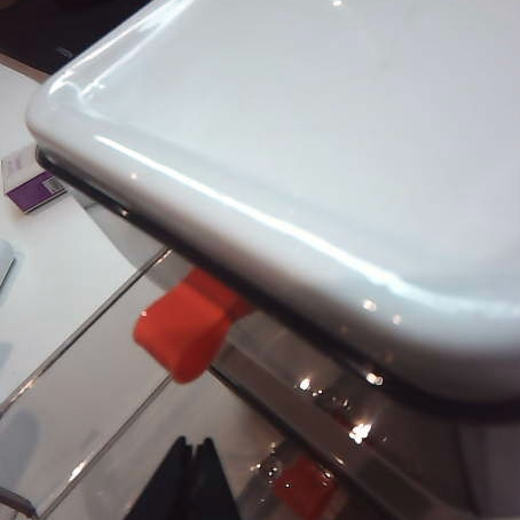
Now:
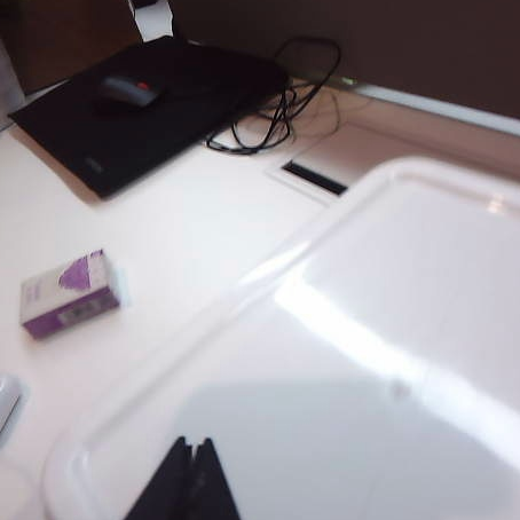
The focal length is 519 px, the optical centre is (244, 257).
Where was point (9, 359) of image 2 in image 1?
out of view
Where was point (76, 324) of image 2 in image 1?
[63, 193]
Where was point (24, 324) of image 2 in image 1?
[8, 194]
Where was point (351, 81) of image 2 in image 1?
out of view
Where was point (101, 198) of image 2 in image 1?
hidden
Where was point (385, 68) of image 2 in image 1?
out of view
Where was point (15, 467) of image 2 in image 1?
[16, 318]
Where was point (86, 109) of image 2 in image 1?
[50, 9]
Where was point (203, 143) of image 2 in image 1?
hidden
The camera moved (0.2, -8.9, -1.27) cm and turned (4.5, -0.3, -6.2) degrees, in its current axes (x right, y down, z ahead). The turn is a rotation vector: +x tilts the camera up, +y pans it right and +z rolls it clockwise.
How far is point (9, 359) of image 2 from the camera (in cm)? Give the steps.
In image 1: out of view, so can't triangulate
Depth: about 42.5 cm
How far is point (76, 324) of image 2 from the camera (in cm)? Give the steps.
In image 1: (63, 193)
Lens distortion: small
Corrected for the turn = (63, 193) rotated by (-4.5, 0.3, 6.2) degrees = (73, 215)
Disparity in y = 215 - 324 = -109 px
Pixels from centre = 215 - 257 = -42 px
Depth = (focal length * move down - pixels from centre * move ahead) / disparity = (519 * (-8.9) - (-42) * (-1.27)) / (-109) = (-4619.1 - 53.34) / (-109) = -4672.44 / (-109) = 42.9 cm
